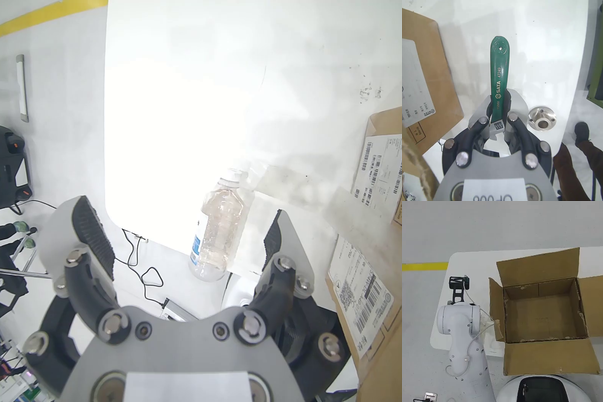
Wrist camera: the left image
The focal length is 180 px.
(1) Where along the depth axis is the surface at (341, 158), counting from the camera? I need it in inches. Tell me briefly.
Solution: The surface at (341, 158) is at a depth of 9.6 in.
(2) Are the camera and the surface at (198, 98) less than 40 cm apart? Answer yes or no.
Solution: yes
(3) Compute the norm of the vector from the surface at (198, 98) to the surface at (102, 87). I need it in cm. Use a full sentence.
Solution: The actual distance between the surface at (198, 98) and the surface at (102, 87) is close to 105.0 cm.
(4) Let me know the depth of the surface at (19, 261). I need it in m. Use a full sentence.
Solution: From the viewpoint of this photo, the surface at (19, 261) is 1.779 m away.
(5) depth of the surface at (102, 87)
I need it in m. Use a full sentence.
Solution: Seen from the camera, the surface at (102, 87) lies at a depth of 0.995 m.
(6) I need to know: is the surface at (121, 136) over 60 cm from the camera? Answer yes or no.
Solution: no
